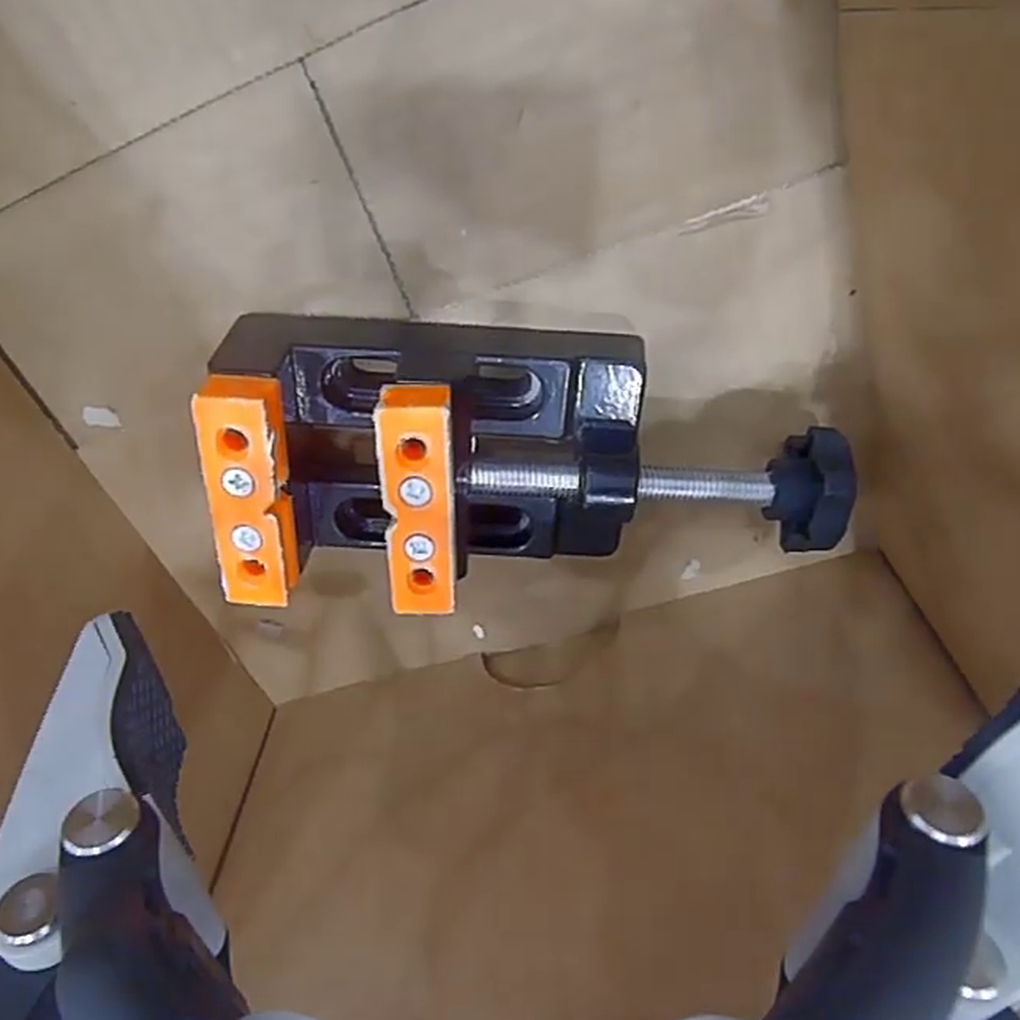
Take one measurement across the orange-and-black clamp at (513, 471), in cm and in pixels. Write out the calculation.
Actual size ≈ 15.6 cm
Endpoints: (200, 454), (857, 491)
Apparent size = √((857 - 200)² + (491 - 454)²) = 658 px
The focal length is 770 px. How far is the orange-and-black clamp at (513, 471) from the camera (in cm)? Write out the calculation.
Depth = focal length × actual size / apparent size = 770 × 15.6 / 658 = 18.3 cm
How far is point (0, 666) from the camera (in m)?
0.184
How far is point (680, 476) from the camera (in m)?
0.199
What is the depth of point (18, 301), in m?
0.202
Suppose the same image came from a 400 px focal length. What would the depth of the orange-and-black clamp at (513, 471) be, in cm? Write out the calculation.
Depth = focal length × actual size / apparent size = 400 × 15.6 / 658 = 9.5 cm
